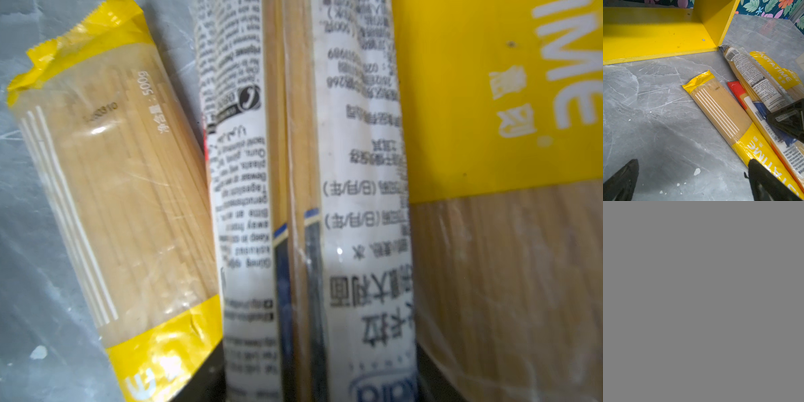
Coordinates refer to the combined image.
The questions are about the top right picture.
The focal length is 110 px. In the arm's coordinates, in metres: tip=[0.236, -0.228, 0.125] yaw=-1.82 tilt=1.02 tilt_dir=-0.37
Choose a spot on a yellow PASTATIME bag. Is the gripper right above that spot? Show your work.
Yellow PASTATIME bag: pixel (722, 111)
Spot straight below the gripper: (679, 170)
Gap right in the picture ≈ 0.080 m
Gap up in the picture ≈ 0.096 m
Picture right, in the arm's axes = (cos(yaw), sin(yaw)) = (cos(-1.82), sin(-1.82)) = (-0.247, -0.969)
Picture up, in the arm's axes = (-sin(yaw), cos(yaw)) = (0.969, -0.247)
Move = gap right × picture right + gap up × picture up = 0.080 × (-0.247, -0.969) + 0.096 × (0.969, -0.247) = (0.073, -0.101) m
New position = tip + move = (0.236, -0.228) + (0.073, -0.101) = (0.309, -0.329) m
Distance to move = √(0.073² + (-0.101)²) = 0.125 m
Lined up (within 0.02 m)? 0.125 ≥ 0.02, so no
